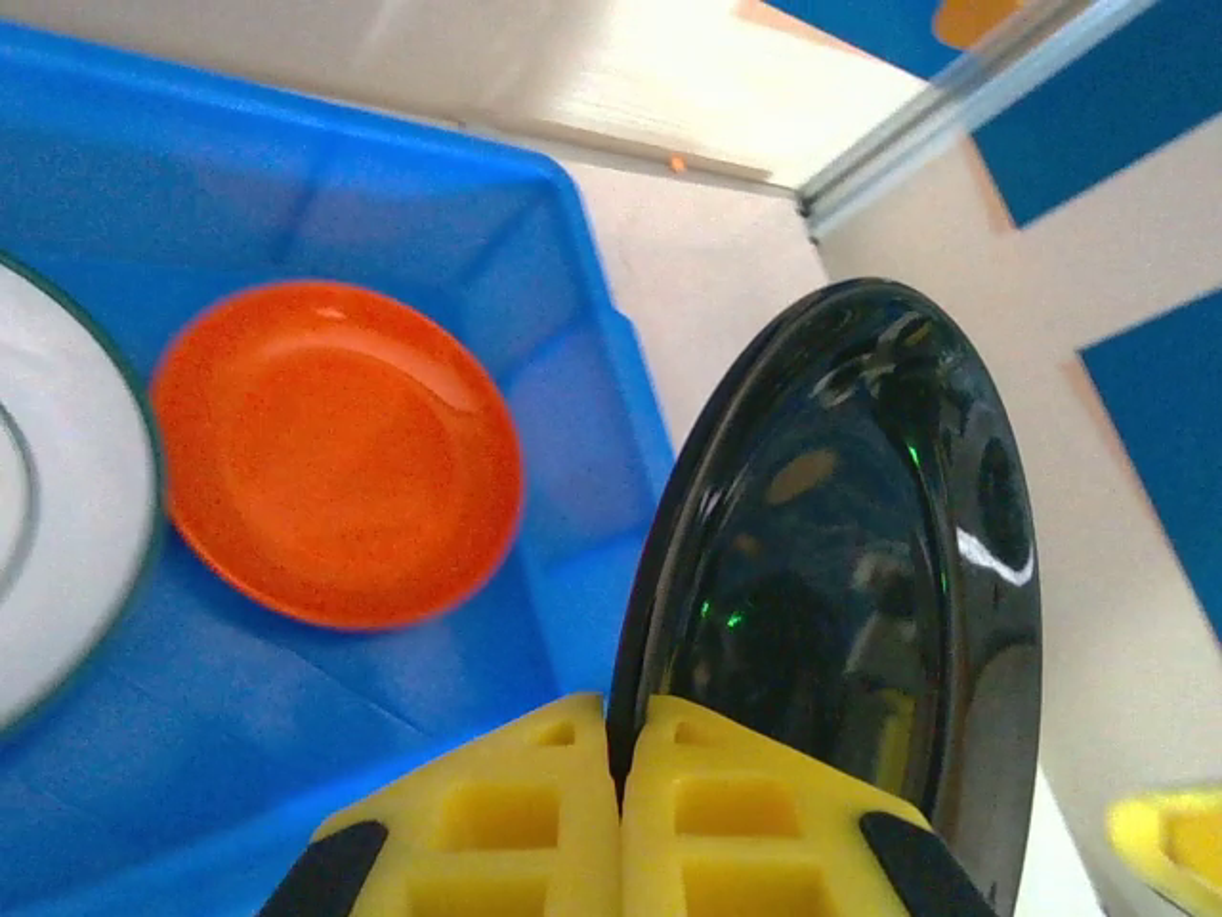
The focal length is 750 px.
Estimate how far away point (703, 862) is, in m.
0.058
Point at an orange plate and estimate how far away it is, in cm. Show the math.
Position in the image: (333, 447)
Opposite edges: (315, 284), (367, 629)
Size in pixels = sqrt((367 - 315)^2 + (629 - 284)^2) = 349 px
Actual size: about 14.7 cm
Distance from the camera = focal length * actual size / size in pixels = 750 * 14.7 / 349 = 31.6 cm
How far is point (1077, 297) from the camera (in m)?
0.592
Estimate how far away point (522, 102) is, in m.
0.475
